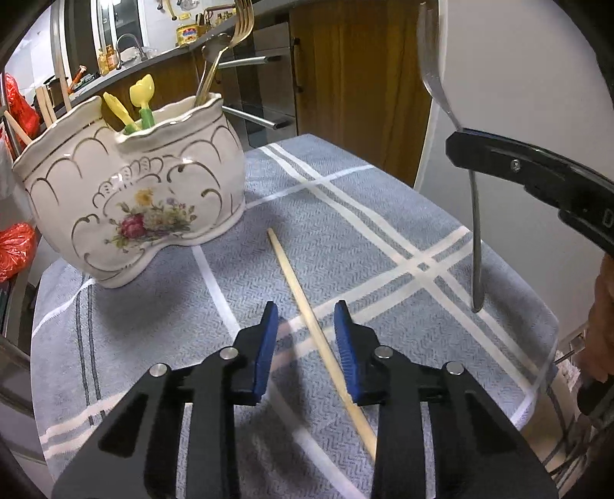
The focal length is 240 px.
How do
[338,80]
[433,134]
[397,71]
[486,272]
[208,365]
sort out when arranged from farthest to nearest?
[338,80]
[397,71]
[433,134]
[486,272]
[208,365]

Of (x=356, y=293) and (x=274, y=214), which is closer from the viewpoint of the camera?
(x=356, y=293)

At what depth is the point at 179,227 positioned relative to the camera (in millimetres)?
147

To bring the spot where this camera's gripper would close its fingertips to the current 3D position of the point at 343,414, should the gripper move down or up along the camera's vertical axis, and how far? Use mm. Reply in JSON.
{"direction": "down", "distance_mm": 43}

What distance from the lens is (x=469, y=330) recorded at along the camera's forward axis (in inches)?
4.40

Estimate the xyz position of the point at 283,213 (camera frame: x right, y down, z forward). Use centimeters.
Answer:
(-1.7, -3.1, 18.7)

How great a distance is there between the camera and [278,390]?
10.2 cm

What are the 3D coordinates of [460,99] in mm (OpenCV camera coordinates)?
(155, -152, 159)

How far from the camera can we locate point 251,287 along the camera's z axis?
0.144 m

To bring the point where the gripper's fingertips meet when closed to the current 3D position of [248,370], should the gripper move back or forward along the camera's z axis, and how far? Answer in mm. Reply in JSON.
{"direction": "back", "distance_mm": 60}

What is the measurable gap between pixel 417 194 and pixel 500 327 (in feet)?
0.457

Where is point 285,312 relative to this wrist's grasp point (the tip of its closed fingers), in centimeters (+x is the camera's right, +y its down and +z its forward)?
(-1.1, -0.1, 0.1)

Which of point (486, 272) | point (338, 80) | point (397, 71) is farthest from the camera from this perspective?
point (338, 80)

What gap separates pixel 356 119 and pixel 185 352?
47.8 cm

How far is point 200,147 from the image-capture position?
0.120 meters

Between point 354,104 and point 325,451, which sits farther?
point 354,104

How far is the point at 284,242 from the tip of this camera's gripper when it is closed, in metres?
0.058

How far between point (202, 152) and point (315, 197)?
104mm

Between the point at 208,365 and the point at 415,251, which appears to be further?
the point at 415,251

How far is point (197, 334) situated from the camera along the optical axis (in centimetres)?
12.4

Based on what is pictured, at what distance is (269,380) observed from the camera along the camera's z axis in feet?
0.347

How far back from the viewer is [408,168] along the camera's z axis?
0.382 meters

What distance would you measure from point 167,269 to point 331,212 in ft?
0.441

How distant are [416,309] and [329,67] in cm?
49.0

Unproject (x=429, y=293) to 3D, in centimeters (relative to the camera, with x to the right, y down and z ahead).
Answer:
(7.8, 2.6, 13.1)

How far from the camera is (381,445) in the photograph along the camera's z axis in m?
0.043

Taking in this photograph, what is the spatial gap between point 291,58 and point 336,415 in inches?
25.44
